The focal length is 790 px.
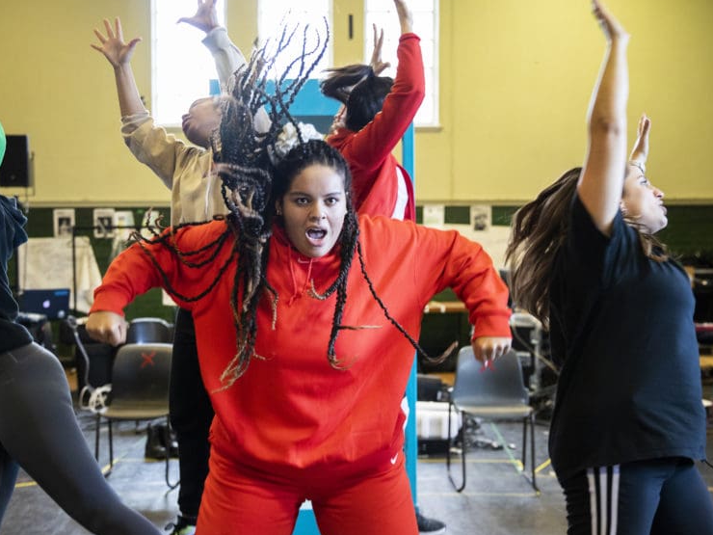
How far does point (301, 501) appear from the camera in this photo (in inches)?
74.3

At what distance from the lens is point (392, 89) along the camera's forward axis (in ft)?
7.45

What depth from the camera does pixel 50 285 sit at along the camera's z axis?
34.0 feet

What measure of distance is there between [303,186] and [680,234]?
10.2 metres

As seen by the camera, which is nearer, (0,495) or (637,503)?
(637,503)

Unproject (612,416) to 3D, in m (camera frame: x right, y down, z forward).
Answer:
(0.57, 0.34, 1.82)

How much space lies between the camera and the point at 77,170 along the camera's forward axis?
34.6 feet

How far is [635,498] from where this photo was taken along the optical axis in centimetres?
178

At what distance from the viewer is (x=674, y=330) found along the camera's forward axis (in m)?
1.87

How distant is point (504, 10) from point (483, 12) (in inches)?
11.3

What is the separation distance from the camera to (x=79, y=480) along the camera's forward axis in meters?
2.10

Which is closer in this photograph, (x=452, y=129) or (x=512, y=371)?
(x=512, y=371)

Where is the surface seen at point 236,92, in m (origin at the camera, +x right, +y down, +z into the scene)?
(-0.30, -0.44, 1.98)

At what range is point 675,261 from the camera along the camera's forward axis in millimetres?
2012

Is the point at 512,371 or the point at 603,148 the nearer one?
the point at 603,148

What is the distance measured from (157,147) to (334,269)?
1.06m

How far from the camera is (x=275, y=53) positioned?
6.56ft

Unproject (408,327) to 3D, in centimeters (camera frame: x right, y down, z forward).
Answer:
(12, 14, 193)

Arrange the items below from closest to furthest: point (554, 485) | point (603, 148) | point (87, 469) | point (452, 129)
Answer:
1. point (603, 148)
2. point (87, 469)
3. point (554, 485)
4. point (452, 129)

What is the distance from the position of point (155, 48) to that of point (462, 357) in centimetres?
720

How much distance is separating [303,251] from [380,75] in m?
0.99

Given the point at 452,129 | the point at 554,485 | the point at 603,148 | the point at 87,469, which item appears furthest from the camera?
the point at 452,129

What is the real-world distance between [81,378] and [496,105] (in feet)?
21.2
